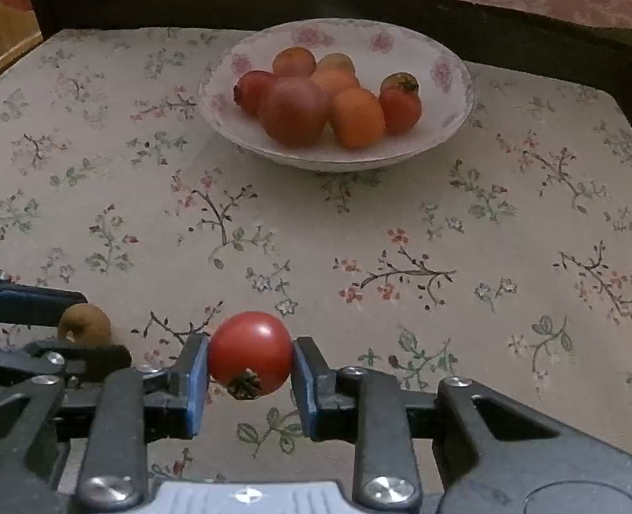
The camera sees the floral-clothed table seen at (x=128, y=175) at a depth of 289 mm.
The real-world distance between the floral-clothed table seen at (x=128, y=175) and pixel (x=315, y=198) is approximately 123 mm.
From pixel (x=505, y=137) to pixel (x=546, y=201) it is 62 mm.
